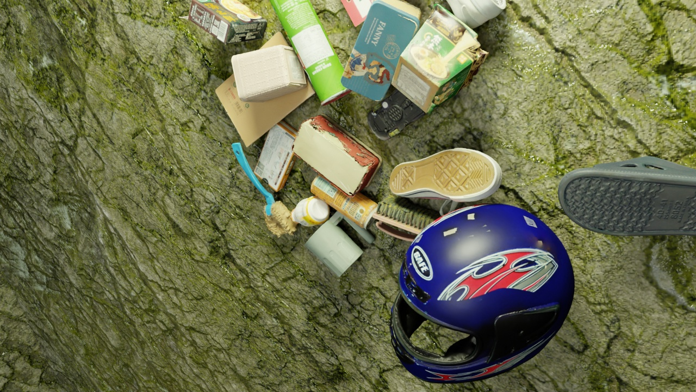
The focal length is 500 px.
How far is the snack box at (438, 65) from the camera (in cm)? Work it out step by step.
Opposite edges: (466, 24), (411, 101)
True span across the line of sight ~ 14.9 cm
Apparent span = sqrt((466 - 411)**2 + (101 - 24)**2) = 95 px
Distance from the camera = focal length * true span / apparent span = 500 * 14.9 / 95 = 78.4 cm
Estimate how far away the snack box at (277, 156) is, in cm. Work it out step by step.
Opposite edges: (290, 126), (268, 185)
True span across the line of sight ~ 13.8 cm
Apparent span = sqrt((290 - 268)**2 + (185 - 126)**2) = 63 px
Distance from the camera = focal length * true span / apparent span = 500 * 13.8 / 63 = 109.5 cm
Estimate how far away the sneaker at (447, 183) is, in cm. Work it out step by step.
Opposite edges: (391, 192), (496, 161)
True span across the line of sight ~ 19.4 cm
Apparent span = sqrt((496 - 391)**2 + (192 - 161)**2) = 109 px
Distance from the camera = focal length * true span / apparent span = 500 * 19.4 / 109 = 89.0 cm
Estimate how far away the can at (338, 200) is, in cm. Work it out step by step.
Opposite edges: (314, 178), (372, 217)
True span across the line of sight ~ 14.5 cm
Apparent span = sqrt((372 - 314)**2 + (217 - 178)**2) = 70 px
Distance from the camera = focal length * true span / apparent span = 500 * 14.5 / 70 = 103.6 cm
